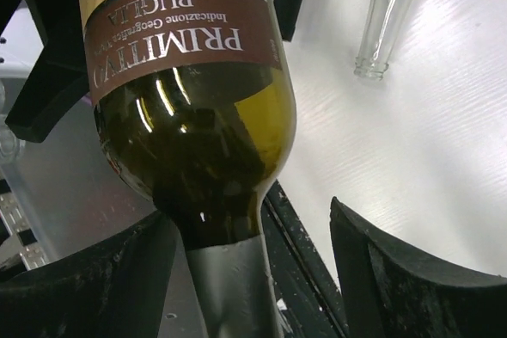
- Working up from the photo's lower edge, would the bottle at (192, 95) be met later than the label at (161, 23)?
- No.
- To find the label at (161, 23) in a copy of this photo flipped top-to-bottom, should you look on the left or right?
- Left.
